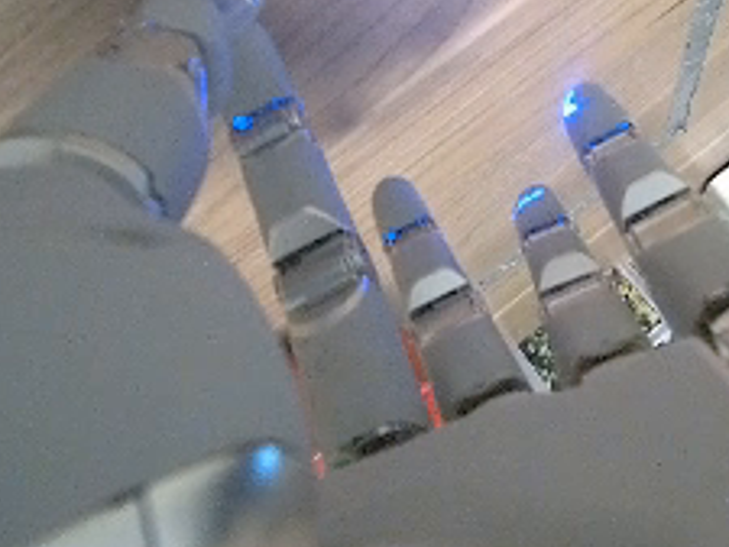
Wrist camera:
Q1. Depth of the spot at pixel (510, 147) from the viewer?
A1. 29.9 cm.

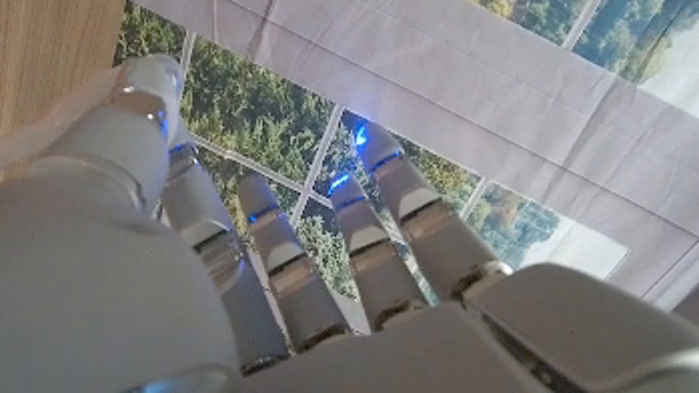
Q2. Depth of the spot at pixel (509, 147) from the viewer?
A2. 54.6 cm.

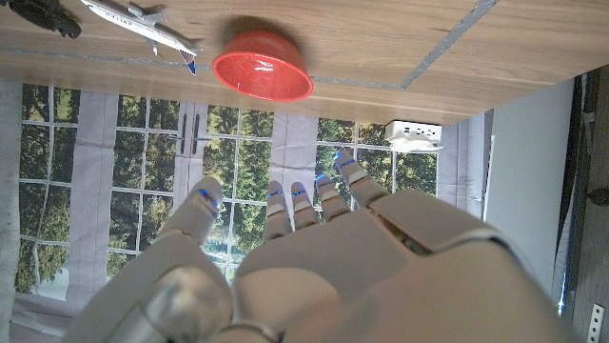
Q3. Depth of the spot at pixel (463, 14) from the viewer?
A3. 23.7 cm.

